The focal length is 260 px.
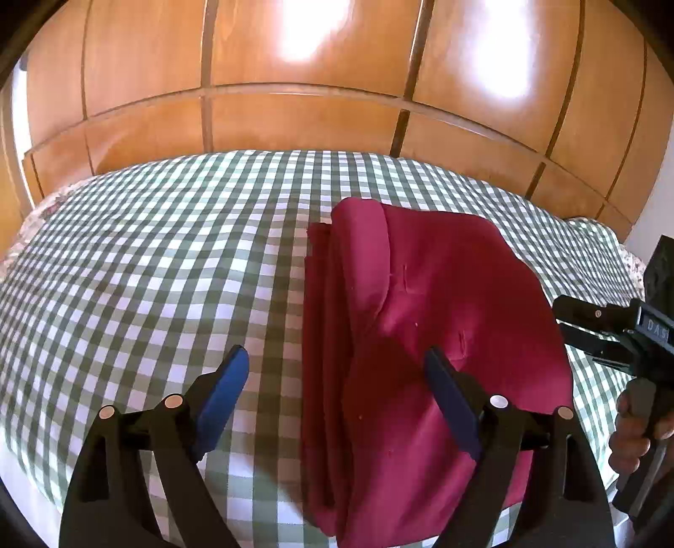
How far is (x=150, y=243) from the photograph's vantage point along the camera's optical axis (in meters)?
0.241

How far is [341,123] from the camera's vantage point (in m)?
0.430

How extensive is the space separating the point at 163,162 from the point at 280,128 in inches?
9.35

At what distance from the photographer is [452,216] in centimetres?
21.9

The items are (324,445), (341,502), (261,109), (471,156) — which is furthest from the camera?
(471,156)

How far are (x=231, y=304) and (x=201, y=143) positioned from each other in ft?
1.388

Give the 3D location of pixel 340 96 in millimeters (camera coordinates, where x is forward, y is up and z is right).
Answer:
(390, 336, 5)

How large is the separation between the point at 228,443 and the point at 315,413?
5.8cm

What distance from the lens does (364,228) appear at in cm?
18.7

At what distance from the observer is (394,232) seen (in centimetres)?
19.0

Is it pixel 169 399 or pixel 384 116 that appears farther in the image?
pixel 384 116

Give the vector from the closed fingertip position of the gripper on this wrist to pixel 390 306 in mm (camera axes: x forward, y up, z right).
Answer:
(18, 20, 30)

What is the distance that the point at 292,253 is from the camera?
0.847 feet

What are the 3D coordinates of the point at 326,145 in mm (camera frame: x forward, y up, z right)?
(462, 264, -22)

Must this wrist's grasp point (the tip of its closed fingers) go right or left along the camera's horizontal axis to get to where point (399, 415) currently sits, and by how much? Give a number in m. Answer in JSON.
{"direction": "right", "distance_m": 0.027}

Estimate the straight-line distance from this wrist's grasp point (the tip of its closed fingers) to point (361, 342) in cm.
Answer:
1.4

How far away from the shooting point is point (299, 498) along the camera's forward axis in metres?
0.108

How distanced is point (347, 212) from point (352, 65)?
35.8 centimetres

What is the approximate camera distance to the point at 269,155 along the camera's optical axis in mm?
411

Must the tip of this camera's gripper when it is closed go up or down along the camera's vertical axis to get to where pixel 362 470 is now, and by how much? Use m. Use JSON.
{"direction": "down", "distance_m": 0.049}

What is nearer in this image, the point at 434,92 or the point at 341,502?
the point at 341,502

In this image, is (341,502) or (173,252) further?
(173,252)

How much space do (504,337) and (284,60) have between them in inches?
19.92

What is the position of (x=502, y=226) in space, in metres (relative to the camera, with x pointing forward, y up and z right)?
(0.375, 0.093, 0.279)

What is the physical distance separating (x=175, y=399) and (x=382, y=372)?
0.091 m

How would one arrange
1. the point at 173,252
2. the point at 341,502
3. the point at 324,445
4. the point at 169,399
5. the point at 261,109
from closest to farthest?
1. the point at 169,399
2. the point at 341,502
3. the point at 324,445
4. the point at 173,252
5. the point at 261,109

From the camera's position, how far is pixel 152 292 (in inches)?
7.77
